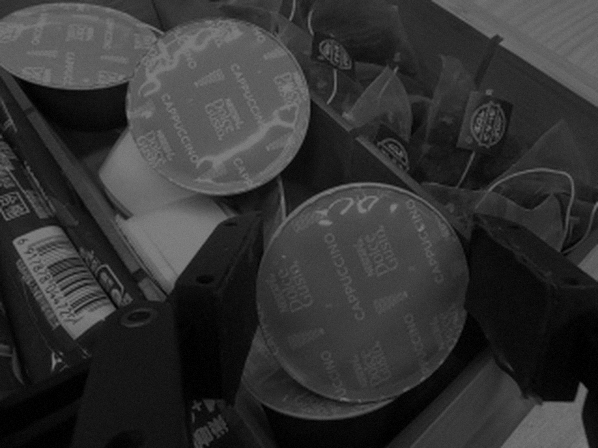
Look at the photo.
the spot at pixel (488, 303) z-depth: 8.2 cm.
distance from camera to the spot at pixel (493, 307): 8.0 cm.
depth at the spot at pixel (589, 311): 6.3 cm.
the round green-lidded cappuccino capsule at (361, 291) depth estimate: 8.7 cm.
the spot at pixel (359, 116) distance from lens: 13.9 cm.
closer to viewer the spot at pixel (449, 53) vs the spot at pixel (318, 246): The spot at pixel (318, 246).
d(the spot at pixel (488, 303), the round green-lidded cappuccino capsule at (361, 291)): 2.7 cm.
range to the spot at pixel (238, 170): 12.2 cm.
